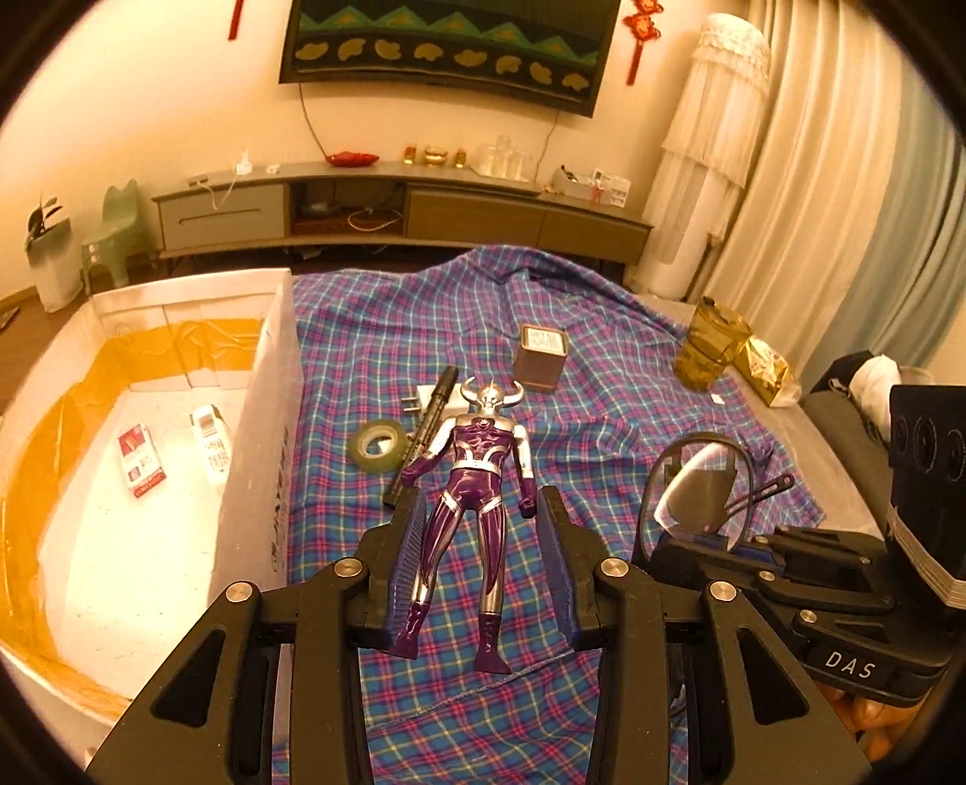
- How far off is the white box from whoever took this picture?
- 0.185 m
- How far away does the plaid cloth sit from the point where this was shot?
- 0.321 m
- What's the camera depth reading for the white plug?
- 0.323 m
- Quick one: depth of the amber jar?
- 0.423 m
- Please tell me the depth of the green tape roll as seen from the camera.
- 0.301 m
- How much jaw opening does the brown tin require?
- 0.050 m
